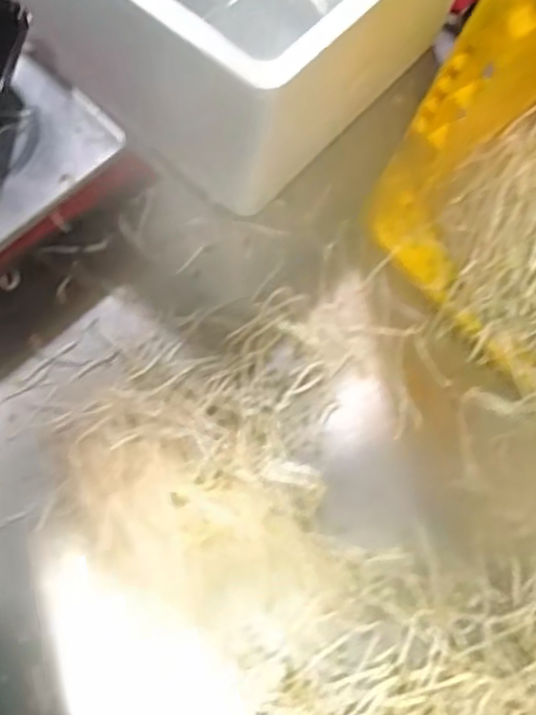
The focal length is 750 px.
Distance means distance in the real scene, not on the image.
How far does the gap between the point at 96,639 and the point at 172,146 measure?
16.00 inches

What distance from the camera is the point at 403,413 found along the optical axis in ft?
2.181

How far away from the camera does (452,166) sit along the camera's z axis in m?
0.607

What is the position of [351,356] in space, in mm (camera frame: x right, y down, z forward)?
(68, -5, 670)

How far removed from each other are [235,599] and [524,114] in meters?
0.441

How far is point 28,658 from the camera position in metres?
0.566

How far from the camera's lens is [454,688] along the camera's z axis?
598 millimetres

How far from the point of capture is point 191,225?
0.693m

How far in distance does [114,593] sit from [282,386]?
0.690 feet

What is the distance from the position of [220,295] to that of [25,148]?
21.6cm

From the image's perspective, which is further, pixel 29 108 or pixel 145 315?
pixel 145 315

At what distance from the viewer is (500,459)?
65.9 centimetres

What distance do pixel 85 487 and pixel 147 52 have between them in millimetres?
351

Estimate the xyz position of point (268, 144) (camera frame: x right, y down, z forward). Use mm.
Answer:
(0, -171, 586)

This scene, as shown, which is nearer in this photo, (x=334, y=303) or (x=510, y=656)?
(x=510, y=656)

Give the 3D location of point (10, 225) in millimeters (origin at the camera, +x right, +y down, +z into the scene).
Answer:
(-200, -103, 552)

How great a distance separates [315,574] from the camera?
0.610 metres

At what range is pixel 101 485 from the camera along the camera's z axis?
1.938 ft

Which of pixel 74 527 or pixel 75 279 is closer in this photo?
pixel 74 527

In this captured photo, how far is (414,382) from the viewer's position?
672 mm

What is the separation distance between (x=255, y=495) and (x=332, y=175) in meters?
0.316
